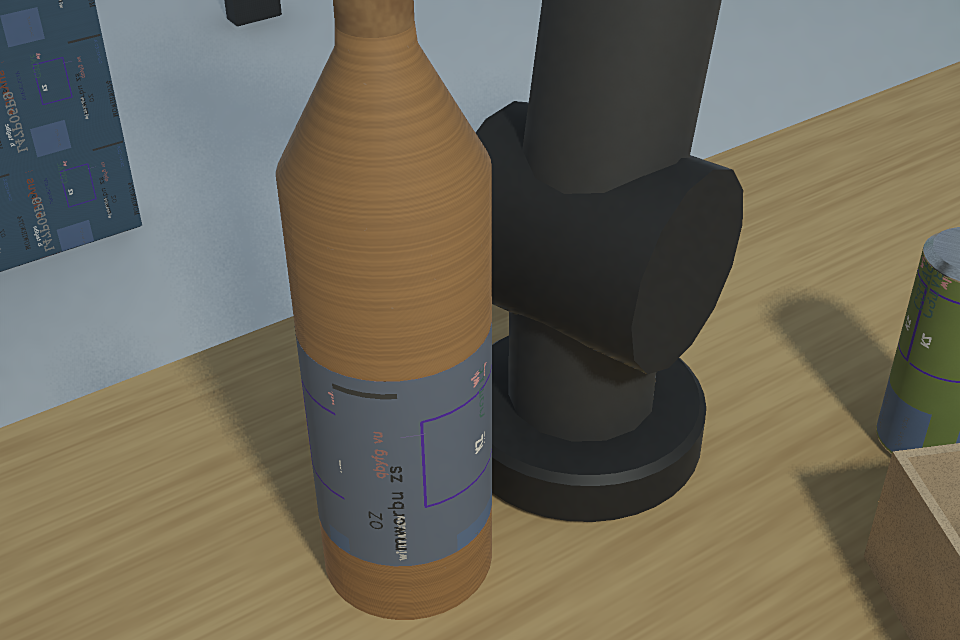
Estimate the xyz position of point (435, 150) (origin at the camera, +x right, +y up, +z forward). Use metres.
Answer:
(-0.017, 0.065, 0.453)

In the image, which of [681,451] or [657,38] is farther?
[681,451]

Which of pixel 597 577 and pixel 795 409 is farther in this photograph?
pixel 795 409

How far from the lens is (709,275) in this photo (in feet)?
1.98

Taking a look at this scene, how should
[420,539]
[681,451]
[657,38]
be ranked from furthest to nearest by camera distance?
[681,451] → [420,539] → [657,38]

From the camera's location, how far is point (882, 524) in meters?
0.60

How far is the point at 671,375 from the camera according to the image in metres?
0.69

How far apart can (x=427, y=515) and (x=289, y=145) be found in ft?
0.60

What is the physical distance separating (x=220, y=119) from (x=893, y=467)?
203.8cm

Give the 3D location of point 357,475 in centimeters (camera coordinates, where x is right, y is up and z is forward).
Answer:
(-5.5, -7.0, 53.5)

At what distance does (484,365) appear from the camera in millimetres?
526

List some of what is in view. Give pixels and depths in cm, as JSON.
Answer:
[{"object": "bottle", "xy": [393, 318], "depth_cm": 47.7}]

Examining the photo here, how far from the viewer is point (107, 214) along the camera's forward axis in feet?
6.71

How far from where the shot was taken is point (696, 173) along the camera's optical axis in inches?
21.80

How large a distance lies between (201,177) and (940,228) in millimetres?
1625

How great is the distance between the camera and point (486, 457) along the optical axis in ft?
1.85

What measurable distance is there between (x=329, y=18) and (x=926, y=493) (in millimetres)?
2470

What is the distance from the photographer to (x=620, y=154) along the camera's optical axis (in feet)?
1.79
